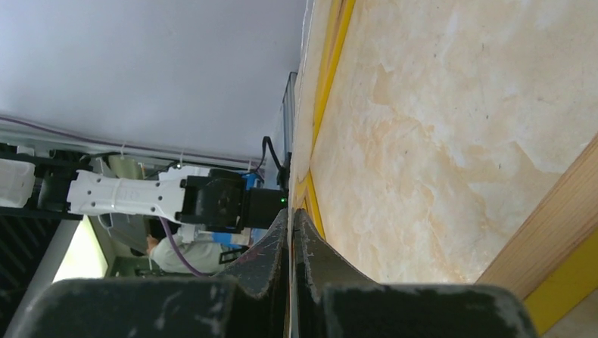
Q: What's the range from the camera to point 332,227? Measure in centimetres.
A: Around 31.7 centimetres.
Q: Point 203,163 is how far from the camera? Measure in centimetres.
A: 84.8 centimetres or so.
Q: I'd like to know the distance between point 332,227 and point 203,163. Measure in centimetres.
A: About 60.4 centimetres.
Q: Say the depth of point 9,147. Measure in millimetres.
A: It's about 761 millimetres away.
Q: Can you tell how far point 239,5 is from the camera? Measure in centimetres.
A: 56.8 centimetres from the camera.
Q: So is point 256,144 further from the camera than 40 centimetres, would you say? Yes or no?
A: Yes.
